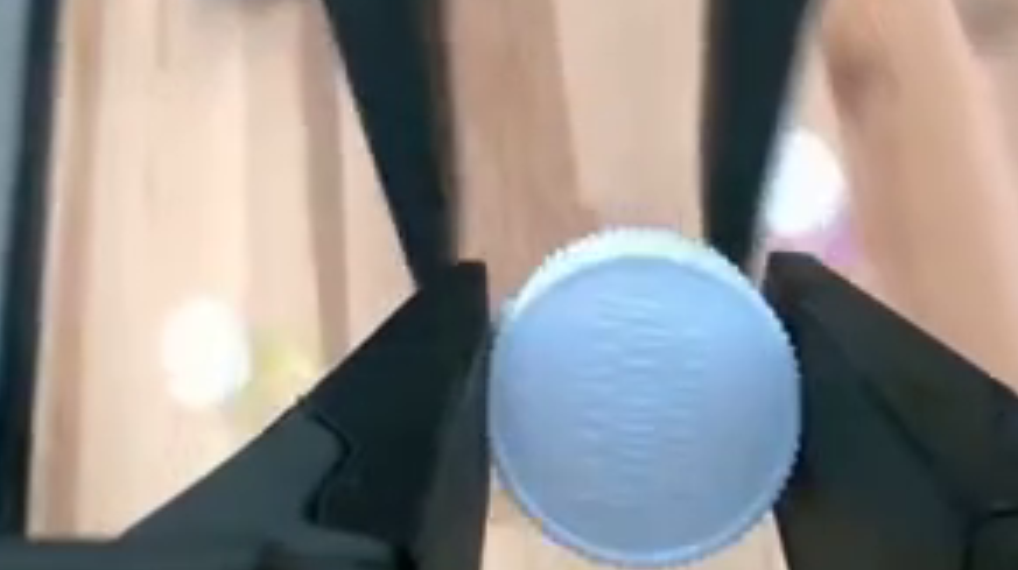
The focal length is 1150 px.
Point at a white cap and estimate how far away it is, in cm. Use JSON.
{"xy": [645, 361], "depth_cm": 9.4}
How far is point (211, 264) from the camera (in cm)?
43.5
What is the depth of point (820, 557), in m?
0.085
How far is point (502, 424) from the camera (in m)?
0.095
